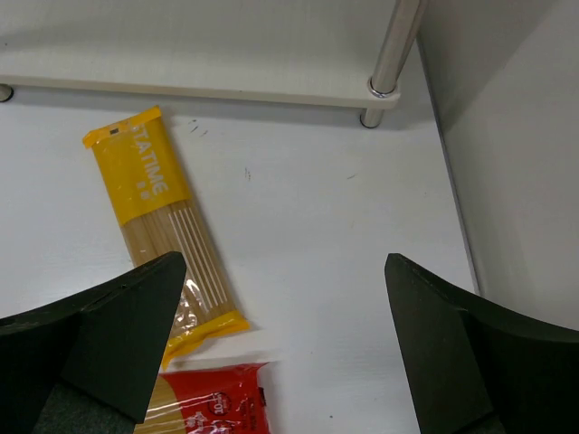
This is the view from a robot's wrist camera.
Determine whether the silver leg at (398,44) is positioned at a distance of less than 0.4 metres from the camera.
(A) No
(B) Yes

B

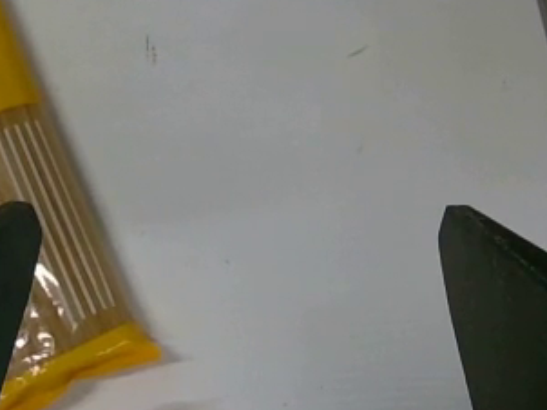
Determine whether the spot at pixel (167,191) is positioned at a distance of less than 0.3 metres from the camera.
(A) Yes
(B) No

B

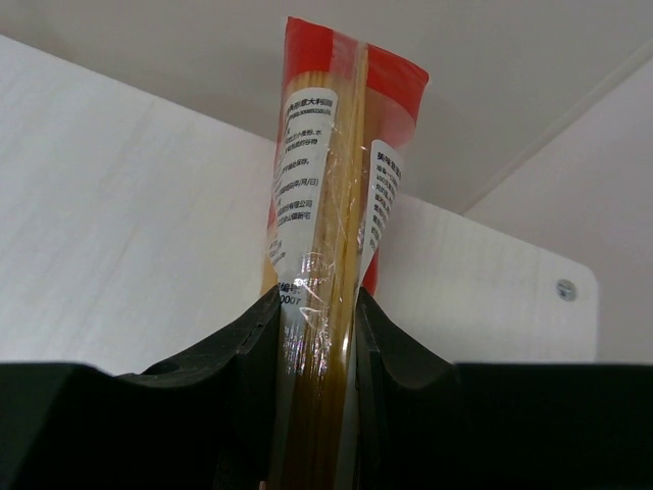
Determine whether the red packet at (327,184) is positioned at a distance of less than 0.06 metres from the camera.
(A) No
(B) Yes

A

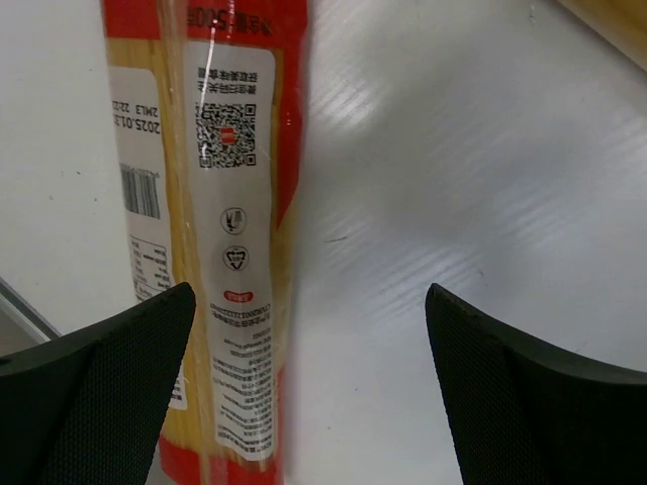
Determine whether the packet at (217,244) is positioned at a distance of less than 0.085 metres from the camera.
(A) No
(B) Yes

A

